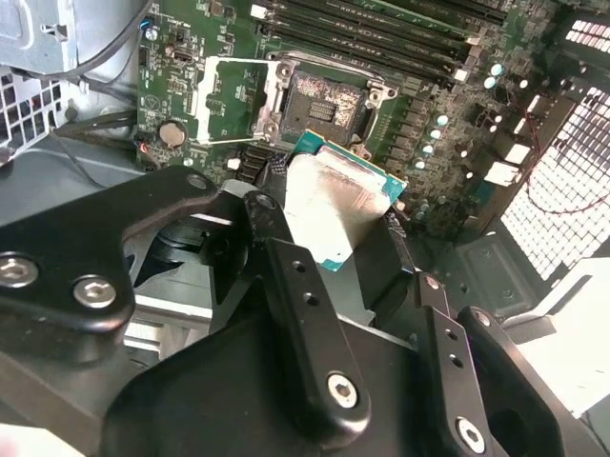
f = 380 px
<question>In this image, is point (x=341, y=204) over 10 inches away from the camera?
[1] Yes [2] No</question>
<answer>2</answer>
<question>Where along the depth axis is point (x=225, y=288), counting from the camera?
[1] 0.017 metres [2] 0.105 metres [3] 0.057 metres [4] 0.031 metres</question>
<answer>2</answer>
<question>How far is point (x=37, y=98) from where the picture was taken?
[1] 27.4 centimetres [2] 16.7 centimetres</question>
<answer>1</answer>
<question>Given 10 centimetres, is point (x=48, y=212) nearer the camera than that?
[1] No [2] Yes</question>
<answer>2</answer>
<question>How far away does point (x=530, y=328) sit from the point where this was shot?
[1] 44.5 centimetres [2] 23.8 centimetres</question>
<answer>2</answer>
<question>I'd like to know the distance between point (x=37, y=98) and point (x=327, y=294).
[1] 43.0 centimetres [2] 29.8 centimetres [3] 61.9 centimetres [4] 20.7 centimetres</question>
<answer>2</answer>
